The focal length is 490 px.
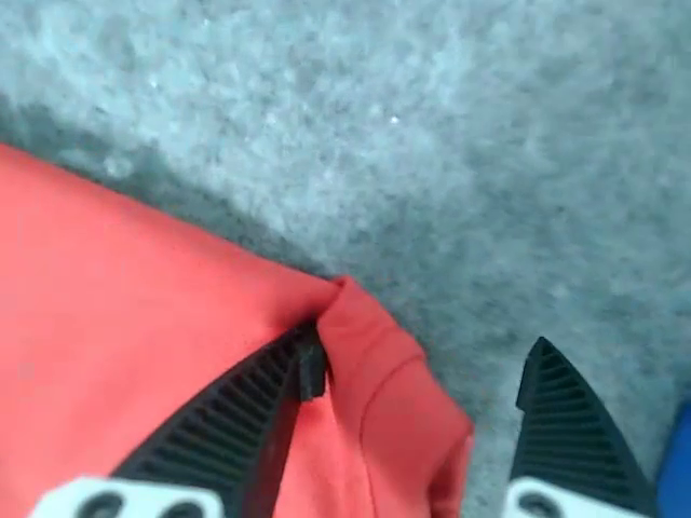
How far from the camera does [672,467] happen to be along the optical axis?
0.426 ft

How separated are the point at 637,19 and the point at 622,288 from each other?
58 mm

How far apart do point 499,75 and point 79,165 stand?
0.09m

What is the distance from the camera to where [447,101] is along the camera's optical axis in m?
0.10

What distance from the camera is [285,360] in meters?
0.11

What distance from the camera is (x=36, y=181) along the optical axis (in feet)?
0.33

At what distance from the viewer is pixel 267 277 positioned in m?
0.11

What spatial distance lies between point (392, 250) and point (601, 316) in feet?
0.18

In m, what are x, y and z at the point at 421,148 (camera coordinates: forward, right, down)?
(0.103, 0.014, -0.024)

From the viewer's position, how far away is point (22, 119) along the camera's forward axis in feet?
0.33

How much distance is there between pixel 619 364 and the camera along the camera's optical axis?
0.12 metres

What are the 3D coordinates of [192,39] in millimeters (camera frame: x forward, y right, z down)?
(96, -32, -43)

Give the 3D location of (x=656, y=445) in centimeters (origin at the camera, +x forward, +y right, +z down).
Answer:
(13.4, 8.3, 5.1)

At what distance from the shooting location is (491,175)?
0.11 meters

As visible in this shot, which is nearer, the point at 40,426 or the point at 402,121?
the point at 402,121

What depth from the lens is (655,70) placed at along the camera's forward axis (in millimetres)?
97

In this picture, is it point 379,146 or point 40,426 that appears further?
point 40,426

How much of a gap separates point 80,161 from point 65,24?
27mm

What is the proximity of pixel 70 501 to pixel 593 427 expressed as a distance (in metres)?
0.09

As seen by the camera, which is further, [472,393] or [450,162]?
[472,393]

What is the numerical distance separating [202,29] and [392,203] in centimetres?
5.1
